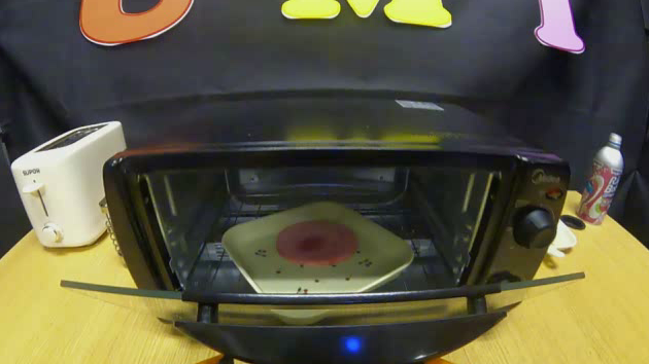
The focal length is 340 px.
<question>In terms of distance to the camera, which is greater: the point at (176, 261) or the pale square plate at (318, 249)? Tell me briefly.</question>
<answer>The pale square plate at (318, 249), I'd say.</answer>
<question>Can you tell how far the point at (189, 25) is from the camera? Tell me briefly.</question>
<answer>Depth: 53 cm.</answer>
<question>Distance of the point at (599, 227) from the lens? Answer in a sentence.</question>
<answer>It's 42 cm away.</answer>
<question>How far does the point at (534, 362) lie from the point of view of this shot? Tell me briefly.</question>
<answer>Looks like 21 cm.</answer>
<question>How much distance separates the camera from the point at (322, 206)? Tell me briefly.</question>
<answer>Approximately 34 cm.</answer>
